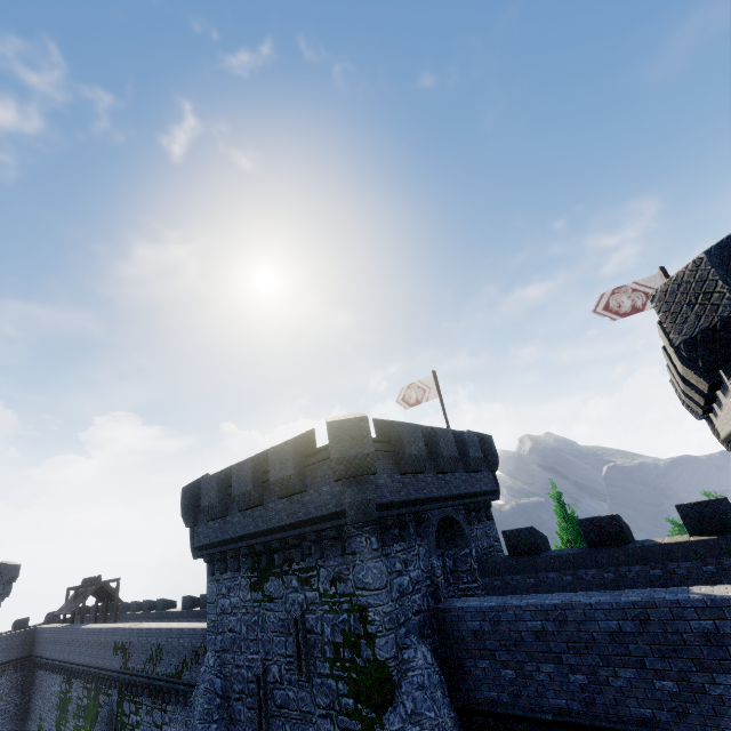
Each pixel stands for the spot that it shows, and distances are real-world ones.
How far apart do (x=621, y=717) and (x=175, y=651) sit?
2307 cm

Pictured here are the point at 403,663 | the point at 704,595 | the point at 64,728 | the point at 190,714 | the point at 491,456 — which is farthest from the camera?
the point at 64,728

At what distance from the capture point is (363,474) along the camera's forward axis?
11375mm

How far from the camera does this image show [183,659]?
20750 mm

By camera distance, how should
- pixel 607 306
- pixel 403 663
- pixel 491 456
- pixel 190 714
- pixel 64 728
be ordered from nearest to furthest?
pixel 403 663
pixel 607 306
pixel 491 456
pixel 190 714
pixel 64 728

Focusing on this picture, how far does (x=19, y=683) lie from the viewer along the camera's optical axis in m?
39.2

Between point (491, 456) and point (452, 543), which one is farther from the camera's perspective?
point (491, 456)

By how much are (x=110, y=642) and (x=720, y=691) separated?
36052 millimetres

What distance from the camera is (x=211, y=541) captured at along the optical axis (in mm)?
15570

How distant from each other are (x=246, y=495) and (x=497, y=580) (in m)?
10.4

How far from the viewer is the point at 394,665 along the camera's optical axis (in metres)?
10.1

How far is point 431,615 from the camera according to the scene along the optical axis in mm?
11961

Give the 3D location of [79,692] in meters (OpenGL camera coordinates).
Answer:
(-23.97, -27.42, -30.62)

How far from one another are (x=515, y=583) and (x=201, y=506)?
1316cm

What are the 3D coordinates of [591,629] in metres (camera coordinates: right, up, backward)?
(5.78, -6.77, -9.36)

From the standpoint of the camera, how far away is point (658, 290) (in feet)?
24.1

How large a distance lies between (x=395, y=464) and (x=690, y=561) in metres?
9.24

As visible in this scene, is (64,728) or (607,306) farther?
(64,728)

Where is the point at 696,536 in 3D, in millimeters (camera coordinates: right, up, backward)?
(10383, -5362, -11477)

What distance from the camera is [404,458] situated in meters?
12.8

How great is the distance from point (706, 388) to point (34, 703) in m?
61.3

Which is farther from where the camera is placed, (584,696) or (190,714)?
(190,714)

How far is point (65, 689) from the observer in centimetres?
3278
